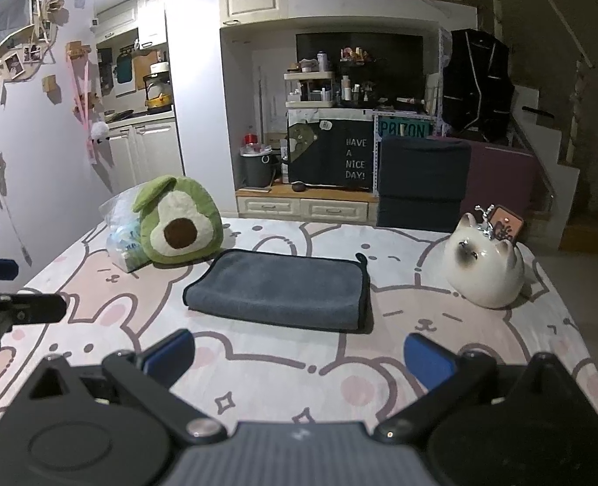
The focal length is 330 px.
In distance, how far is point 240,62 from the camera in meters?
2.197

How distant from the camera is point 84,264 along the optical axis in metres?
0.674

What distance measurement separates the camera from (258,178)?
243.1 cm

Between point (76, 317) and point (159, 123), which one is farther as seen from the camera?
point (159, 123)

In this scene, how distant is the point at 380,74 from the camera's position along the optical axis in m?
2.152

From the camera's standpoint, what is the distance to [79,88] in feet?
3.136

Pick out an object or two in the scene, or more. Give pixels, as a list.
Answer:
- wall (27, 119)

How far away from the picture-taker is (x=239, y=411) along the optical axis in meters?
0.358

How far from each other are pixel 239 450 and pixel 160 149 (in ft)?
8.993

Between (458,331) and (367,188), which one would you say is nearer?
(458,331)

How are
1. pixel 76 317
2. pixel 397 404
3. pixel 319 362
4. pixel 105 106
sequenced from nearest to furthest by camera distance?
pixel 397 404 → pixel 319 362 → pixel 76 317 → pixel 105 106

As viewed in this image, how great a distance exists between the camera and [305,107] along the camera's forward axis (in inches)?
83.63

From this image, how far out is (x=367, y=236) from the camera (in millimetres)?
724

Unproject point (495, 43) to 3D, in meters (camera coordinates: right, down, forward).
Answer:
(1.195, -1.246, 1.446)

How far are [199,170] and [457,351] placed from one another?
7.750 feet

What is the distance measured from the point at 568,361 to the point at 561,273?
78.41 inches

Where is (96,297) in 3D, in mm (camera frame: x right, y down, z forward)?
(-413, 107, 562)

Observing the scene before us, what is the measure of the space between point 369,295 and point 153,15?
8.426ft
